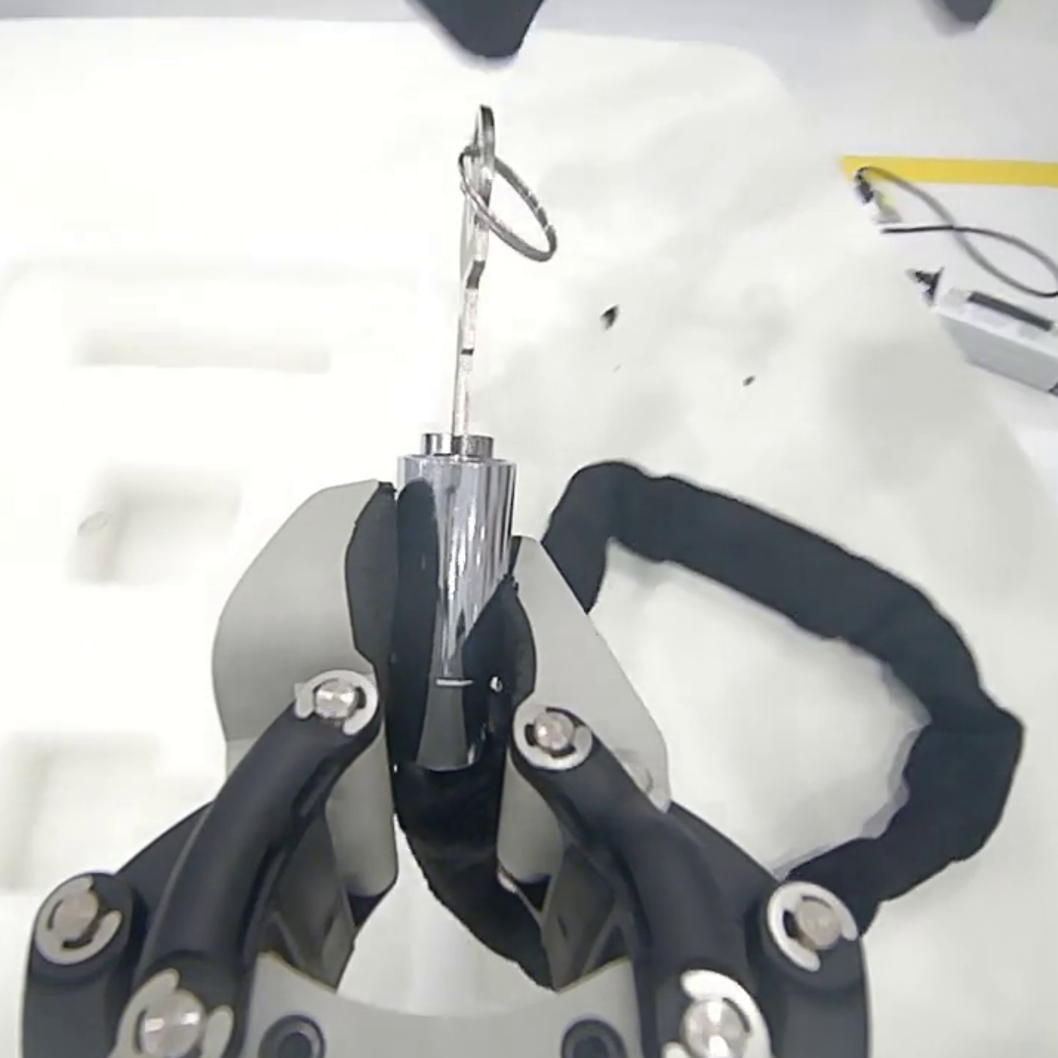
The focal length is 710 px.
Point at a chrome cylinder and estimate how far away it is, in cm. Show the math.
Location: (452, 489)
Endpoints: (457, 437), (457, 768)
Span in the image = 768 - 437 = 331 px
True span ~ 5.2 cm
Distance from the camera = focal length * true span / span in the image = 710 * 5.2 / 331 = 11.2 cm
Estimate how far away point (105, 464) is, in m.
0.245
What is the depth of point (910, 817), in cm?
21.7
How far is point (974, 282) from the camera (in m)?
1.341
